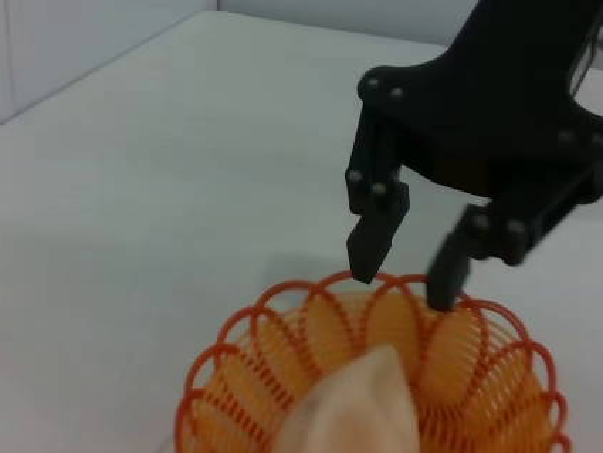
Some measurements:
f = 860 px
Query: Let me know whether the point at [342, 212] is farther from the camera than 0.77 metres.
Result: No
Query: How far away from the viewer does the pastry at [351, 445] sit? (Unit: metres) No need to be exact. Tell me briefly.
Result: Close to 0.33 metres.
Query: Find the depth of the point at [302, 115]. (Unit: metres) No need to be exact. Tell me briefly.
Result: Roughly 0.75 metres.
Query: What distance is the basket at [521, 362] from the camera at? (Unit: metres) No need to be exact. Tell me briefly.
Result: The basket at [521, 362] sits about 0.39 metres away.
